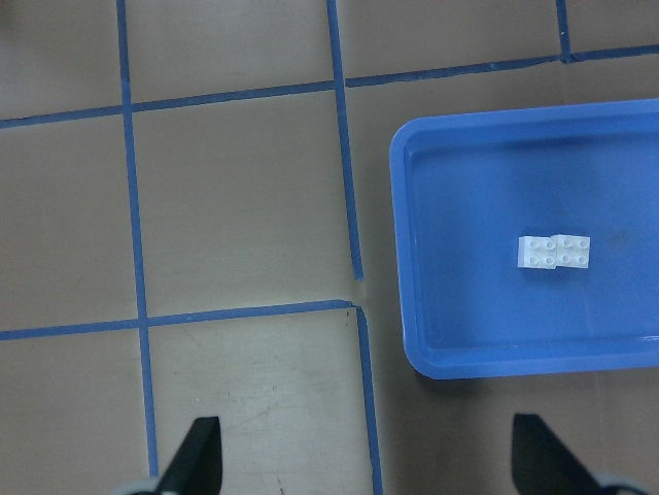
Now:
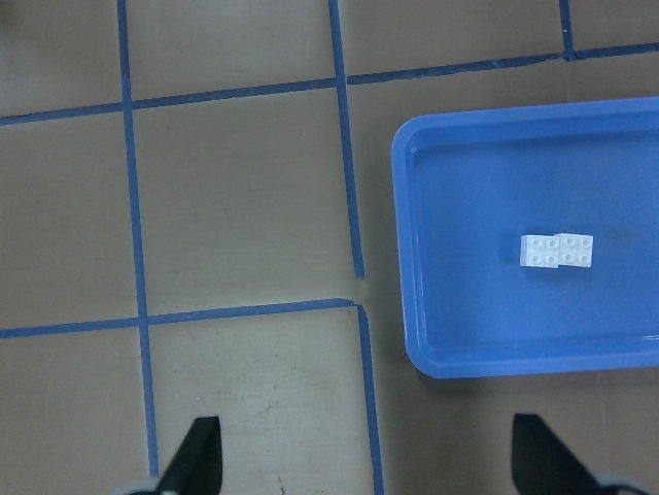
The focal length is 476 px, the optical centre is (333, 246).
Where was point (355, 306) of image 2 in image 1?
[354, 308]
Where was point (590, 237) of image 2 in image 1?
[587, 238]
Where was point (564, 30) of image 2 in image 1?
[562, 32]
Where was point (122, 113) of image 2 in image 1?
[121, 116]
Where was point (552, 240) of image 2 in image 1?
[549, 242]
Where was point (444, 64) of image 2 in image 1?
[442, 66]
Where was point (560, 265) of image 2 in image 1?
[558, 266]
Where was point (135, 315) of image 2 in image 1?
[135, 316]
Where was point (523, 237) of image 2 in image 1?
[521, 239]
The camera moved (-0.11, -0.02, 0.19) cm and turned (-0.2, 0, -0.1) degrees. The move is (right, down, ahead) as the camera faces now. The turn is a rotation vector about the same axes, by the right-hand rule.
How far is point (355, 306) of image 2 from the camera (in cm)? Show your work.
Same point in image 1: (354, 308)
Lens distortion: small
Corrected for the turn = (354, 308) rotated by (0.2, 0, 0.1) degrees = (354, 306)
Shift in x = 354 - 355 = -1 px, too small to triangulate
Depth by eye ~ 51.2 cm
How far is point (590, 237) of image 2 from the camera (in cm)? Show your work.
Same point in image 1: (587, 238)
Lens distortion: small
Corrected for the turn = (587, 238) rotated by (0.2, 0, 0.1) degrees = (587, 237)
Shift in x = 587 - 590 = -3 px, too small to triangulate
Depth by eye ~ 48.3 cm
